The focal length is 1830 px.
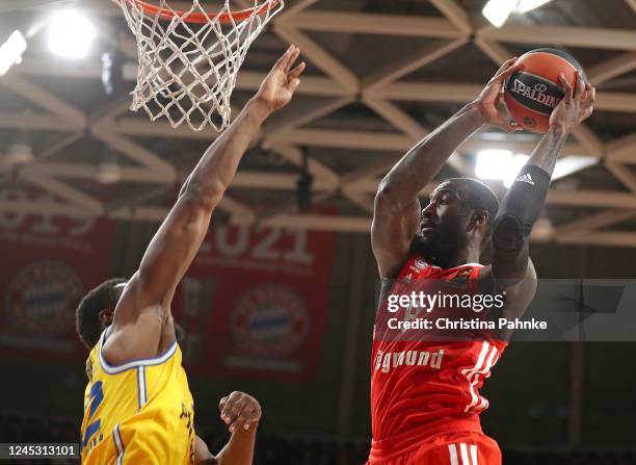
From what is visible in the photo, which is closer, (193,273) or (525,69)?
(525,69)

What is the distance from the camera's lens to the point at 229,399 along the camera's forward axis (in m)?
6.64

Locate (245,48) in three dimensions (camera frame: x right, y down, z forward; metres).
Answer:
(-0.35, -0.89, 8.86)

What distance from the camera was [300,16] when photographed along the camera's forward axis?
15420 millimetres

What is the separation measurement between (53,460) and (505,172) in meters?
9.11

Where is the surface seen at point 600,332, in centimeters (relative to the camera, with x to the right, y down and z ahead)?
(137, 49, 892)

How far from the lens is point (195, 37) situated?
8.64 m

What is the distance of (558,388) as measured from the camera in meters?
32.2

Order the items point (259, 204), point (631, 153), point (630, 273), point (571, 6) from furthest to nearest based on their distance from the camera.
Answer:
point (630, 273), point (259, 204), point (631, 153), point (571, 6)

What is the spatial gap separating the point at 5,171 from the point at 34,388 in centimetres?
910

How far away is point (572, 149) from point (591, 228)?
216 inches

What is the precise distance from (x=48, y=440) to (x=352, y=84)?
1208 centimetres

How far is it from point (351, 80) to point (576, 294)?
903 cm

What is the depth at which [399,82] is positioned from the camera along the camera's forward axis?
18.0 m

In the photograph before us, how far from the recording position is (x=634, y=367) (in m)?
32.7

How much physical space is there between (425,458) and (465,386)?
370mm

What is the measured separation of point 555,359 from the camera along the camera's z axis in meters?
32.4

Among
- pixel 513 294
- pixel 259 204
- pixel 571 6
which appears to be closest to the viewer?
pixel 513 294

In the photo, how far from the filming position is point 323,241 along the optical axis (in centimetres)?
3075

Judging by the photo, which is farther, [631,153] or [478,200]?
[631,153]

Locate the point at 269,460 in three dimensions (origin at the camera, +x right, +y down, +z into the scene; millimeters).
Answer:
(-745, 3509, 28233)

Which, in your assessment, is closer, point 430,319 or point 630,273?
point 430,319

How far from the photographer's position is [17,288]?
30095 mm
